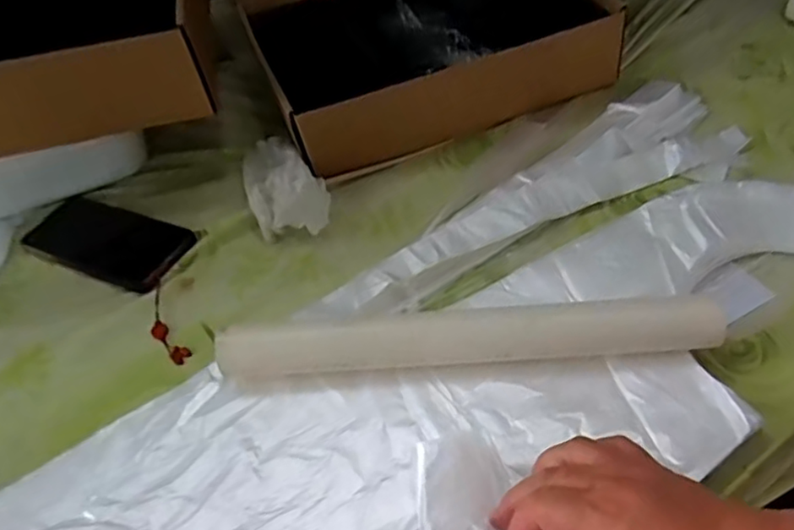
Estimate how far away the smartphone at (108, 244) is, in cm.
60.0
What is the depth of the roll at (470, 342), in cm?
45.1
